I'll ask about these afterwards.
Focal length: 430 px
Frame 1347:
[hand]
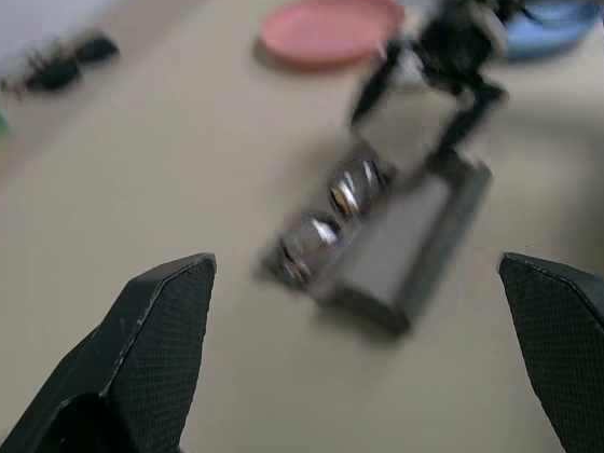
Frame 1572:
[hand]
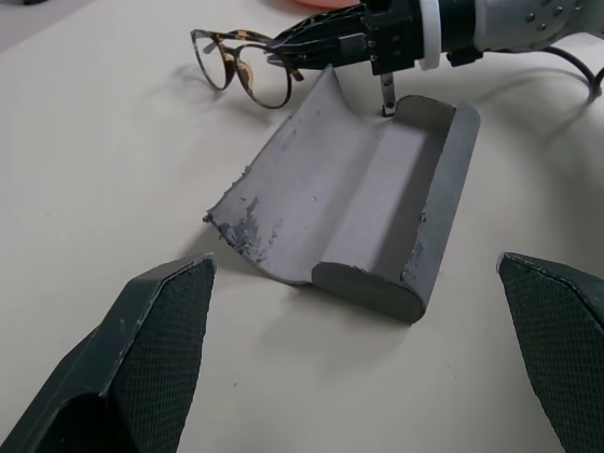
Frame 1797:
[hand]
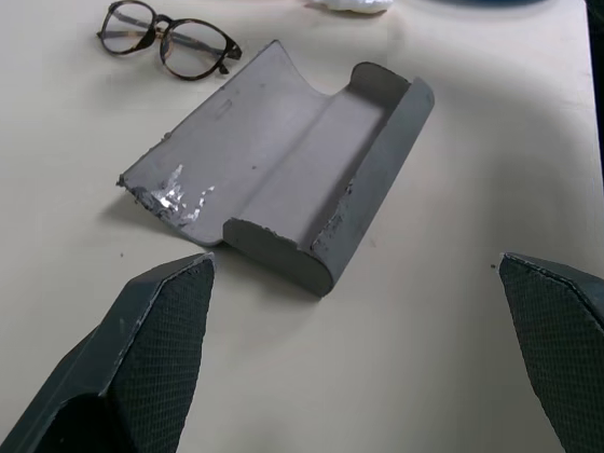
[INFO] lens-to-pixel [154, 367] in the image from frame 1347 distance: 2.7 in.
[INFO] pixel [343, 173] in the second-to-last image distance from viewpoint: 11.5 in.
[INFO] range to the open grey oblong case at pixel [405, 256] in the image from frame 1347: 11.4 in.
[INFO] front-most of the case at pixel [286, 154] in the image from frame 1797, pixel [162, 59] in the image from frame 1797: The case at pixel [286, 154] in the image from frame 1797.
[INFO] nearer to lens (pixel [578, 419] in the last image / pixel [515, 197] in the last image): Pixel [578, 419] in the last image.
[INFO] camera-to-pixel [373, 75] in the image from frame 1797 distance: 11.5 in.
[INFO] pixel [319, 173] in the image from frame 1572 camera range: 11.4 in.
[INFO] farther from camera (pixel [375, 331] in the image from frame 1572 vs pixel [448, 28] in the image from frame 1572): Pixel [448, 28] in the image from frame 1572.
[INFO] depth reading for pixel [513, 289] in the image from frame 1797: 3.7 in.
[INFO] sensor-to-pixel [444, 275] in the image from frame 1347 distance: 11.7 in.
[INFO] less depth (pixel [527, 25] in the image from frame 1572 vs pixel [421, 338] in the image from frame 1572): Pixel [421, 338] in the image from frame 1572.
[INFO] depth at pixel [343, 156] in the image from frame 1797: 10.6 in.
